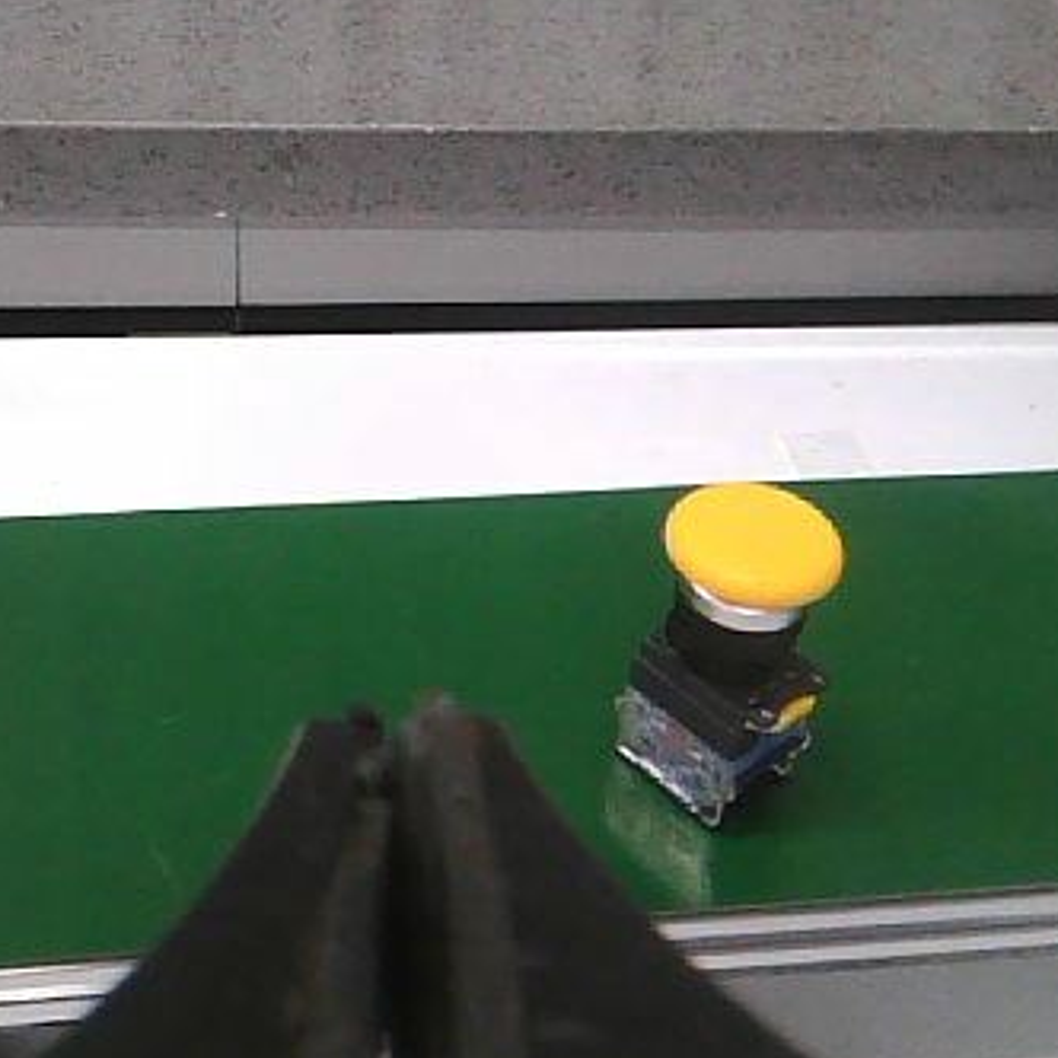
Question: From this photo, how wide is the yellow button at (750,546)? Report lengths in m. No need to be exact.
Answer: 0.04 metres

